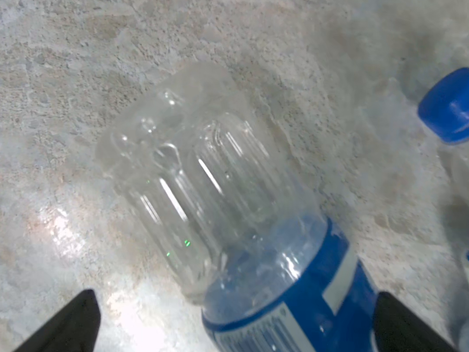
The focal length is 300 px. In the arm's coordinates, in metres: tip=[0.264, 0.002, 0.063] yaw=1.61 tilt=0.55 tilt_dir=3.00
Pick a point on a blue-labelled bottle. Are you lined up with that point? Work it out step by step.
Blue-labelled bottle: pixel (263, 261)
Going straight down, the gripper lands at: (231, 302)
Error right in the image ≈ 0.012 m
Error up in the image ≈ 0.013 m
Image right, in the arm's axes = (cos(yaw), sin(yaw)) = (cos(1.61), sin(1.61)) = (-0.039, 0.999)
Image up, in the arm's axes = (-sin(yaw), cos(yaw)) = (-0.999, -0.039)
Move = error right × image right + error up × image up = 0.012 × (-0.039, 0.999) + 0.013 × (-0.999, -0.039) = (-0.013, 0.011) m
Goal = tip + move = (0.264, 0.002) + (-0.013, 0.011) = (0.251, 0.013) m
Distance to move = √((-0.013)² + 0.011²) = 0.017 m
Lined up (within 0.02 m)? 0.017 < 0.02, so yes
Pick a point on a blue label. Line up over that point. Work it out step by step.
Blue label: pixel (301, 345)
Going straight down, the gripper lands at: (231, 302)
Error right in the image ≈ 0.021 m
Error up in the image ≈ -0.009 m
Image right, in the arm's axes = (cos(yaw), sin(yaw)) = (cos(1.61), sin(1.61)) = (-0.039, 0.999)
Image up, in the arm's axes = (-sin(yaw), cos(yaw)) = (-0.999, -0.039)
Move = error right × image right + error up × image up = 0.021 × (-0.039, 0.999) + (-0.009) × (-0.999, -0.039) = (0.008, 0.021) m
Goal = tip + move = (0.264, 0.002) + (0.008, 0.021) = (0.272, 0.023) m
Distance to move = √(0.008² + 0.021²) = 0.022 m
Lined up to begin with (within 0.02 m)? 0.022 ≥ 0.02, so no
